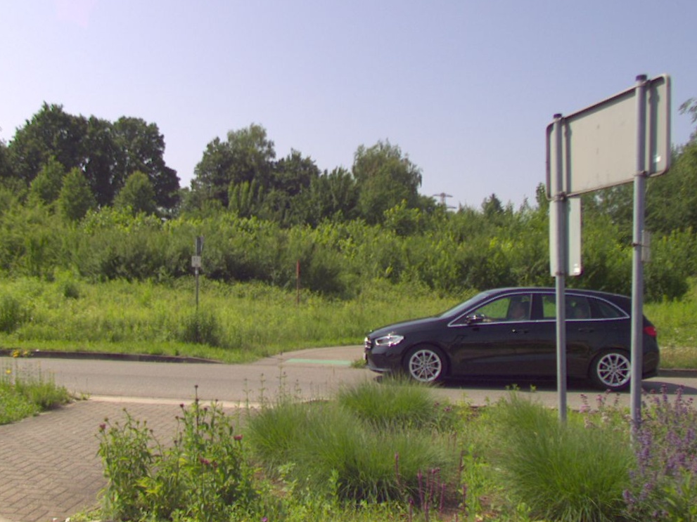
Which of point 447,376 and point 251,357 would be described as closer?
point 447,376

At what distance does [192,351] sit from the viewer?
14.3m

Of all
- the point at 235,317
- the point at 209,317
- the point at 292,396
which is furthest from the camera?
the point at 235,317

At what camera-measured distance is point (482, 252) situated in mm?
30211

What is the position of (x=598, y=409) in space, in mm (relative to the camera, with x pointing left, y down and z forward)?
(-2656, 1576, 7985)

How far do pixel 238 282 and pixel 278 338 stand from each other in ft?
30.0

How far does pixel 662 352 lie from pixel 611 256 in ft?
64.4

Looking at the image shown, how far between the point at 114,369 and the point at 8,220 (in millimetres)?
21738

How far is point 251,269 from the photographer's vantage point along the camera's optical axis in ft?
91.0

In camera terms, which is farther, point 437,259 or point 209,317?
point 437,259

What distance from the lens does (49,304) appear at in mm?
19602

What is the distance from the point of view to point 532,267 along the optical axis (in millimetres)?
29370

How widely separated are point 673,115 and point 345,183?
38661mm

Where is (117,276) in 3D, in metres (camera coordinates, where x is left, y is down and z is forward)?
(8.85, 0.56, 26.01)

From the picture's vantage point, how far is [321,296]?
85.6ft

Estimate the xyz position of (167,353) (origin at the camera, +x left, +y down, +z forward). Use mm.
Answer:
(3746, 1866, 14071)

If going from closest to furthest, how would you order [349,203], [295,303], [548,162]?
1. [548,162]
2. [295,303]
3. [349,203]

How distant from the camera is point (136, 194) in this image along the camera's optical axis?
250 feet

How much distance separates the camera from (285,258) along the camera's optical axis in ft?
93.7

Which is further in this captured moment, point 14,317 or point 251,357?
point 14,317

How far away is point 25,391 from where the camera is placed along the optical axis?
26.5 feet

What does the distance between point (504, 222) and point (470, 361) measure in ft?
145

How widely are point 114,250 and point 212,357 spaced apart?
1465cm
